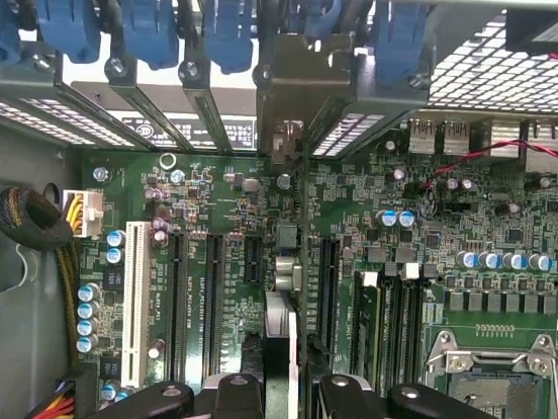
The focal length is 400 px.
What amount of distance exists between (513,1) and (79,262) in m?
0.214

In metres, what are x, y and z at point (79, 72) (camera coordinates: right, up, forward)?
(-0.055, 0.038, 0.109)

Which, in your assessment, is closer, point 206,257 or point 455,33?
point 455,33

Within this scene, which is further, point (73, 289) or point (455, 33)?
point (73, 289)

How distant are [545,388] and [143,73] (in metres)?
0.257

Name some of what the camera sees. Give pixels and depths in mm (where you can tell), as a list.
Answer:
- bare CPU socket (495,380): 220 mm
- blue retention clips (148,24): 93 mm
- gpu (283,334)
- motherboard (425,231): 222 mm

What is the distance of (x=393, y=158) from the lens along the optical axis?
221 millimetres

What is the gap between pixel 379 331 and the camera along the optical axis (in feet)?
0.713

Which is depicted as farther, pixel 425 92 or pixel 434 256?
pixel 434 256

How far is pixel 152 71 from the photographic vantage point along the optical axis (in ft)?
0.356

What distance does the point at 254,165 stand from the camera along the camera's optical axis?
0.219 metres

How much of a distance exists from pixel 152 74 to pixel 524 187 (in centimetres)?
20.8

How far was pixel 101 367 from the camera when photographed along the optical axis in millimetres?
207

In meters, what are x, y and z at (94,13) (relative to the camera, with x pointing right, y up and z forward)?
(-0.046, 0.049, 0.099)

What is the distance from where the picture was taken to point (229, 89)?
0.113m

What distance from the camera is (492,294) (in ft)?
0.724

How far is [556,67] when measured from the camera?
13.4 centimetres

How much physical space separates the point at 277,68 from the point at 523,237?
18.7 cm
